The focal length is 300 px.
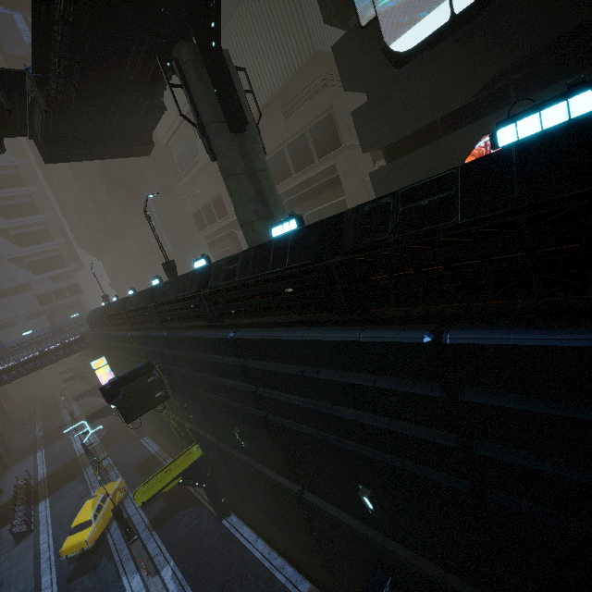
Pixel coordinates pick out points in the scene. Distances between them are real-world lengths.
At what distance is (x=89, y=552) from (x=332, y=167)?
3012 centimetres

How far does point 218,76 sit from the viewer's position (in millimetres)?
10305

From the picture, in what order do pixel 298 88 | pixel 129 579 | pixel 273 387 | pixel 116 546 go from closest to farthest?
pixel 273 387, pixel 129 579, pixel 116 546, pixel 298 88

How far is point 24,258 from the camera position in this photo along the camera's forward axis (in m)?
61.5

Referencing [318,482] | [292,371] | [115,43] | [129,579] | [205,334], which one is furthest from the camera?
[129,579]

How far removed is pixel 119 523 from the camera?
17781mm

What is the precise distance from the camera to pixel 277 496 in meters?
11.4

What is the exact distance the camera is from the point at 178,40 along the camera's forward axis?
1069cm

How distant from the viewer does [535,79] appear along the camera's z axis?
10.9 meters

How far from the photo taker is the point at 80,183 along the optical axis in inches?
2063

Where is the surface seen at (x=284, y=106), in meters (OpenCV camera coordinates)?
(-0.87, -14.23, 22.27)

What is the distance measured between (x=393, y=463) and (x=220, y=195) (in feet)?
103

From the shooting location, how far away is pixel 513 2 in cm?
968

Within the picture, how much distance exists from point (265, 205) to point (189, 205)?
2891 cm

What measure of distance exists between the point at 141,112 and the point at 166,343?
13.0 meters

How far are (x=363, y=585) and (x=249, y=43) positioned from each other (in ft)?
101

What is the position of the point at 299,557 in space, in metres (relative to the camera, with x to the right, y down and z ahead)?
(0.14, 11.46, 12.98)

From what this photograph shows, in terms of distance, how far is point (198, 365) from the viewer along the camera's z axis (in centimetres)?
1166

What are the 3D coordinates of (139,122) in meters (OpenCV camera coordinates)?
(-9.15, -10.13, 17.28)

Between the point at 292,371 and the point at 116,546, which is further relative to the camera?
the point at 116,546

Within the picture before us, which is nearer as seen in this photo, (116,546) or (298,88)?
(116,546)

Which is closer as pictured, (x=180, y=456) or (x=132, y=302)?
(x=180, y=456)

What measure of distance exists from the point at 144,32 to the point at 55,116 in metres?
6.50
